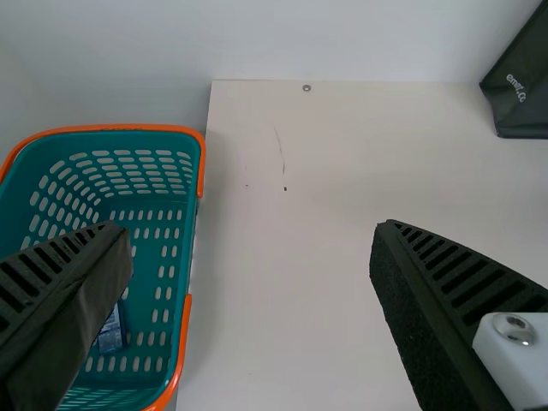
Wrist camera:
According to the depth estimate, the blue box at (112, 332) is 0.51 metres from the camera.
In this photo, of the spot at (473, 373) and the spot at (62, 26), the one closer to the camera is the spot at (473, 373).
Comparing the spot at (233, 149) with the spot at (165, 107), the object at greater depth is the spot at (165, 107).
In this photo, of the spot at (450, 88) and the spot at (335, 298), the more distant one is the spot at (450, 88).
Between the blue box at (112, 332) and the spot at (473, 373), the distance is 0.56 metres.
